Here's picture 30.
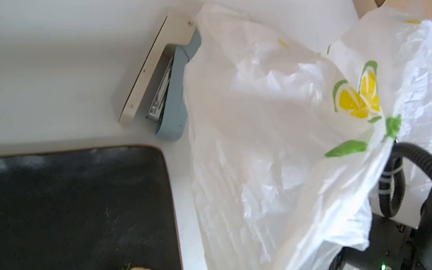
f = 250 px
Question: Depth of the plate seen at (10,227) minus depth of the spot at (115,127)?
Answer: -74mm

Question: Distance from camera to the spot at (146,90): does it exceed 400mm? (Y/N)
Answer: N

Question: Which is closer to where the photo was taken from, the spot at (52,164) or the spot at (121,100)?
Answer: the spot at (52,164)

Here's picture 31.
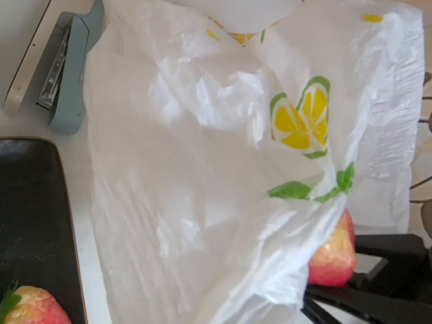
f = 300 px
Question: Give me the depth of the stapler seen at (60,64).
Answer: 266mm

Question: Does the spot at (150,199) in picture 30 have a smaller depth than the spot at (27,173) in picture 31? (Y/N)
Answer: N

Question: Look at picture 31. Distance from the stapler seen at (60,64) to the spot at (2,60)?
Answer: 56mm

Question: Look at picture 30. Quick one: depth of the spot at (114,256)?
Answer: 250mm

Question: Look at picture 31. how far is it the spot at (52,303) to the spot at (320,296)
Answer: 184mm

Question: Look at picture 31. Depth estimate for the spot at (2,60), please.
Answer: 260mm

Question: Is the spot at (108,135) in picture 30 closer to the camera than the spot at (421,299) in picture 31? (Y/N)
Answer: N

